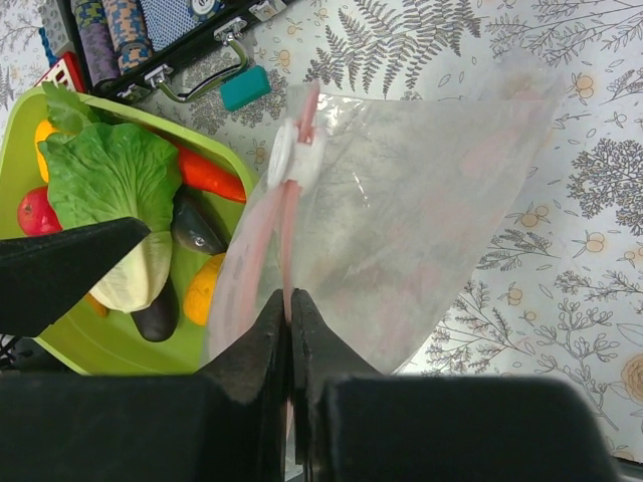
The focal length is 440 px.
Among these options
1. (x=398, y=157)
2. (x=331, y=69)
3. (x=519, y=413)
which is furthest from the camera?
(x=331, y=69)

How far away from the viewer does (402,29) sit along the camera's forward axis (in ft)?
1.250

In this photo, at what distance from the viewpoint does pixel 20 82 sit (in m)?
0.579

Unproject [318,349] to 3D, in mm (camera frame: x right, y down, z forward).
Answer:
(-1, 23, 92)

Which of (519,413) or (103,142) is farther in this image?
(103,142)

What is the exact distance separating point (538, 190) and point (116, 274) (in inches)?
14.33

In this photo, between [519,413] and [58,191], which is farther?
[58,191]

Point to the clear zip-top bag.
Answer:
[405, 221]

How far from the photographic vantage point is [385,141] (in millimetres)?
257

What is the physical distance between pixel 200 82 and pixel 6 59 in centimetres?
35.5

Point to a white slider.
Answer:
(296, 161)

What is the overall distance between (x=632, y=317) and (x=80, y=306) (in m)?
0.567

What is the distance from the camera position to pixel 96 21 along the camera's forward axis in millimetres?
463

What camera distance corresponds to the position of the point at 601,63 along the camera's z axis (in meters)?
0.329

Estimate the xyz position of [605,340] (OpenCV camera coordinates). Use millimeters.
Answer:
(213, 75, 337)

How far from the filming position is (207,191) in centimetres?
43.4

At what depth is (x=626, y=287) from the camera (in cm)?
33.0

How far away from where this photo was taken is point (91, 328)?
1.644 ft

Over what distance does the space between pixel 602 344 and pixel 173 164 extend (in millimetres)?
394
